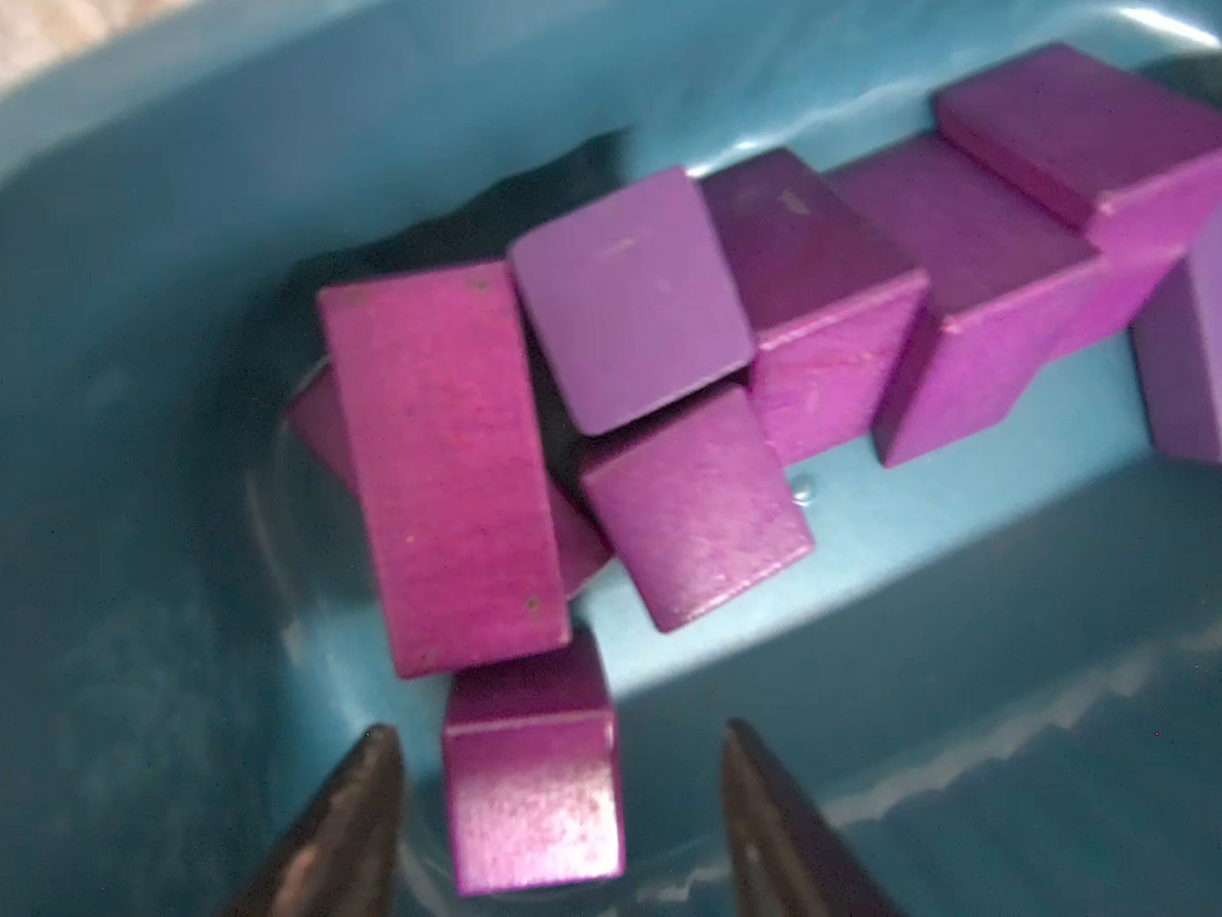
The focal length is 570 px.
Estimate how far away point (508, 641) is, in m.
0.089
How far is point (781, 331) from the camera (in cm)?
8.6
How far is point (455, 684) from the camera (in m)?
0.100
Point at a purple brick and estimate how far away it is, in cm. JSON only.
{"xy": [627, 289], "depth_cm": 8.0}
